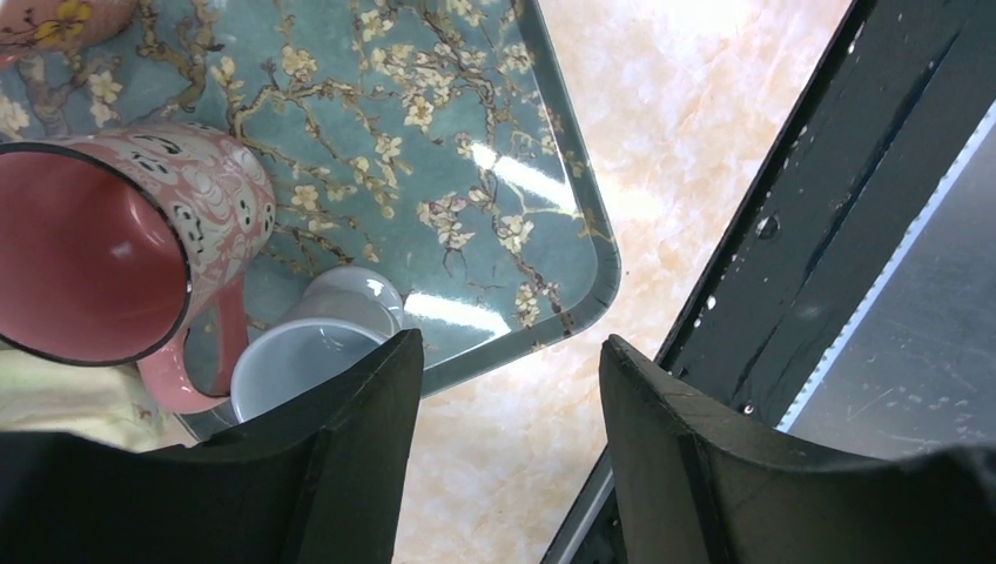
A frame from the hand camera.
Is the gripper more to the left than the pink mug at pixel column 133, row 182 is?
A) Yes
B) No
B

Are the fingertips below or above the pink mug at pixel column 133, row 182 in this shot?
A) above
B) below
B

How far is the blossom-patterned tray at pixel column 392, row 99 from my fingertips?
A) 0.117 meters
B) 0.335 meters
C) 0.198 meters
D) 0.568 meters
C

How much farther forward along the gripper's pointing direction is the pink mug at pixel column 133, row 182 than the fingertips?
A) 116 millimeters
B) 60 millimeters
B

